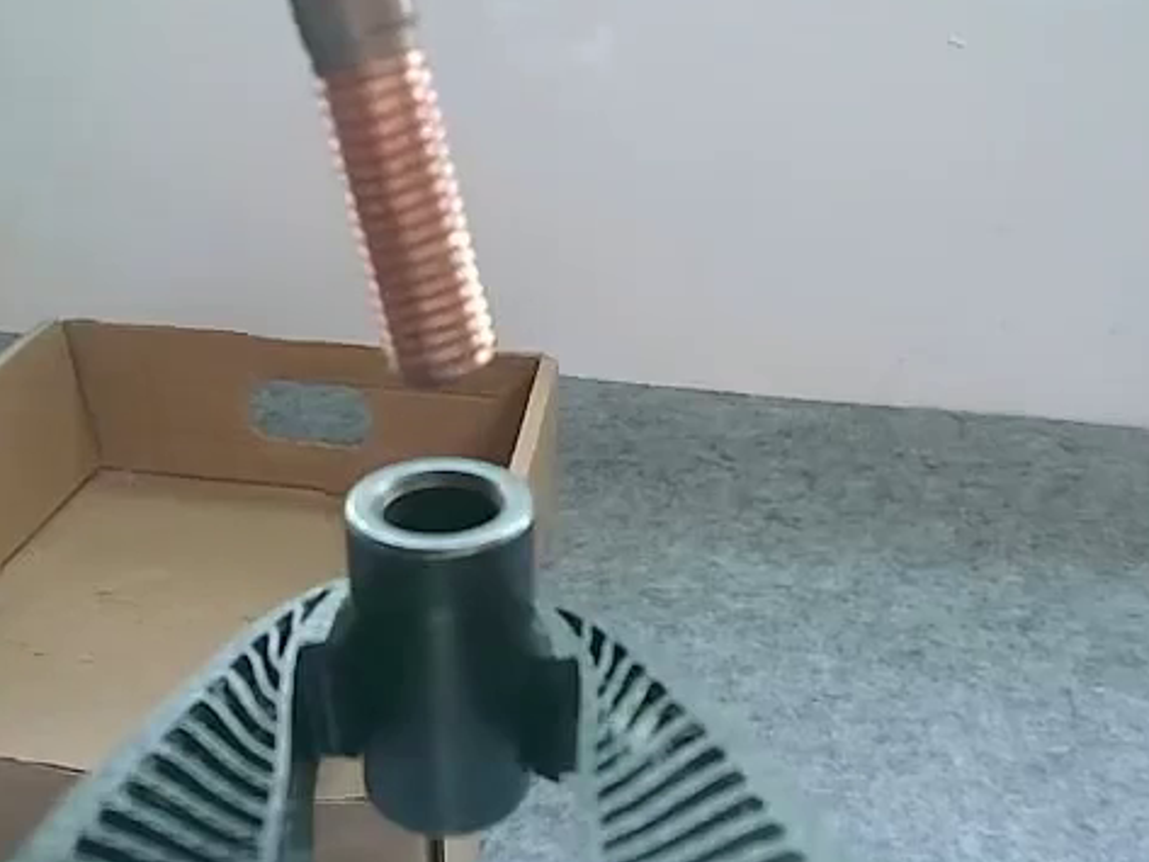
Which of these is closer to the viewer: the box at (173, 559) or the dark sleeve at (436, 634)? The dark sleeve
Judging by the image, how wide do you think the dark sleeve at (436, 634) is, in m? 0.024 m
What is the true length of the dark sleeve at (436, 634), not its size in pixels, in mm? 41 mm
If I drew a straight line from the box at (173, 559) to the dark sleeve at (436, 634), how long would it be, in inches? 11.5 in
